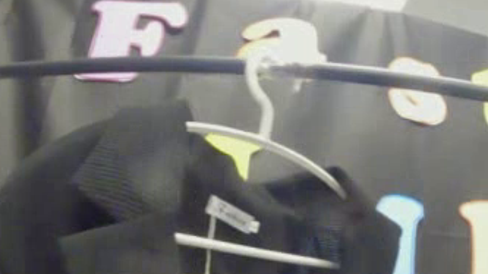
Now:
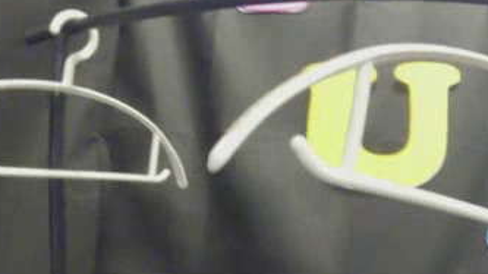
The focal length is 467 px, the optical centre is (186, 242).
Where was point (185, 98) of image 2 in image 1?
[13, 157]
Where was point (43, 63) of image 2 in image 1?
out of view
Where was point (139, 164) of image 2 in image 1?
out of view
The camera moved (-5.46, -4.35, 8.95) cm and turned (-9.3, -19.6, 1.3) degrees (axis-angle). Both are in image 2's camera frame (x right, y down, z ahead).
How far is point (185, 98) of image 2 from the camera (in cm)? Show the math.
Same point in image 1: (13, 157)
Lens distortion: too large to triangulate
Estimated depth ≈ 105.9 cm
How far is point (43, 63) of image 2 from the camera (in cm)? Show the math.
Same point in image 1: out of view, so can't triangulate
Estimated depth ≈ 95.8 cm
